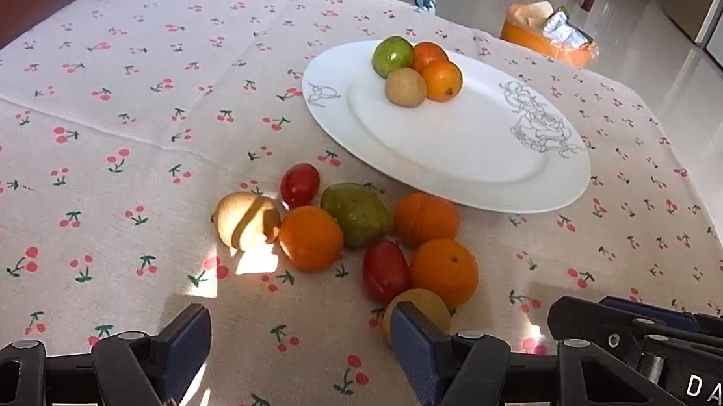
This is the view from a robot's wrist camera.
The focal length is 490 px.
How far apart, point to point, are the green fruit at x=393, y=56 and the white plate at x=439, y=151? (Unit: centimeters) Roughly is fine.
Approx. 8 centimeters.
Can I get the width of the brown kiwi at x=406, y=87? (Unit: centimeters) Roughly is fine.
Approx. 3 centimeters.
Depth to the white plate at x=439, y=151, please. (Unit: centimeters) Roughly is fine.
Approx. 30 centimeters.
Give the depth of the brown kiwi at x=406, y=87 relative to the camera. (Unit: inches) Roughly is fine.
Approx. 13 inches.
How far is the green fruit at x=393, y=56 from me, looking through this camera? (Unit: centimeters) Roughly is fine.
Approx. 34 centimeters.
